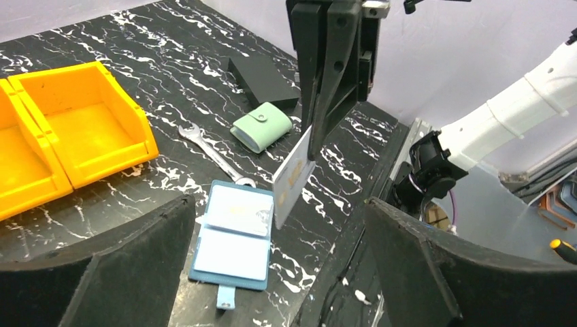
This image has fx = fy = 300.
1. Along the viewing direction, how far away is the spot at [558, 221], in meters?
0.655 meters
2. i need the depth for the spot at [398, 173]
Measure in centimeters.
62.1 centimeters
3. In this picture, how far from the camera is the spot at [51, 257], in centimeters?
7.2 centimeters
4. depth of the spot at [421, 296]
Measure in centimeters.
8.8 centimeters
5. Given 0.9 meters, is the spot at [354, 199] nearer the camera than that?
Yes
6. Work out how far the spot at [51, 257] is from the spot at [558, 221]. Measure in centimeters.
90.0 centimeters
